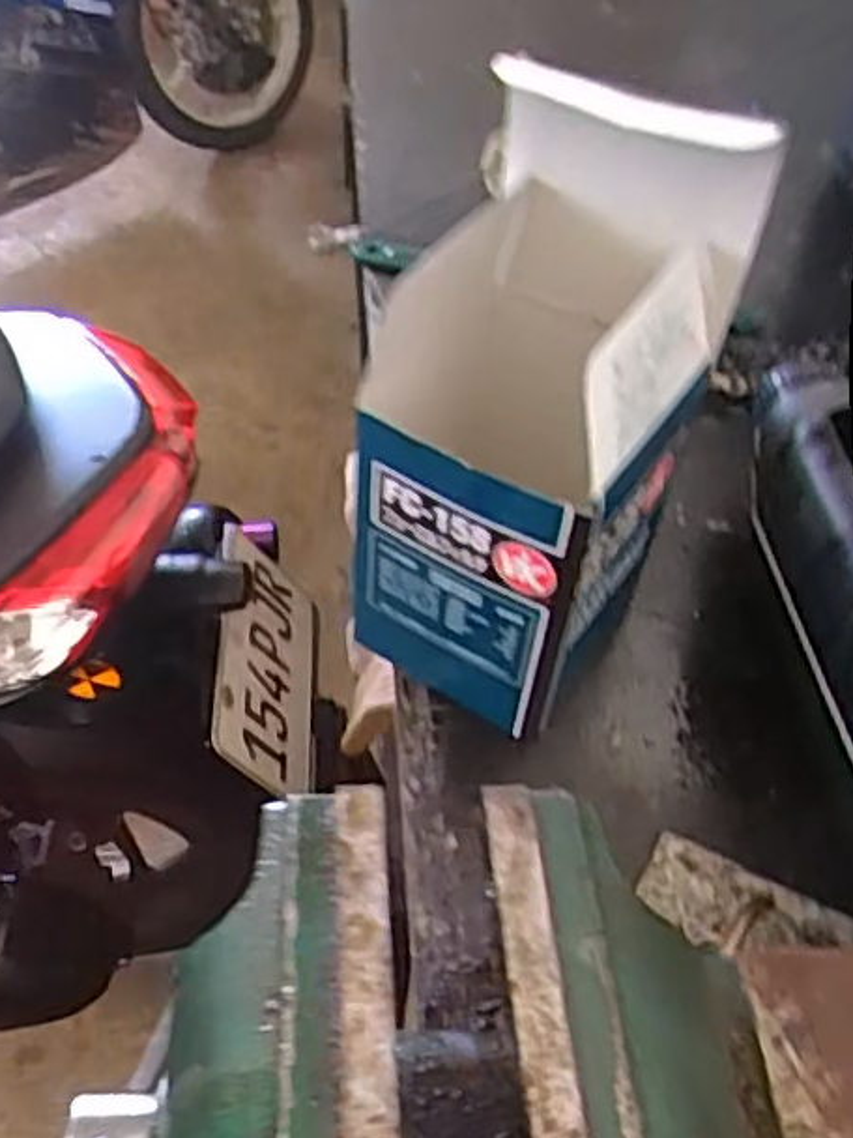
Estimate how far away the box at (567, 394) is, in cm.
44.2
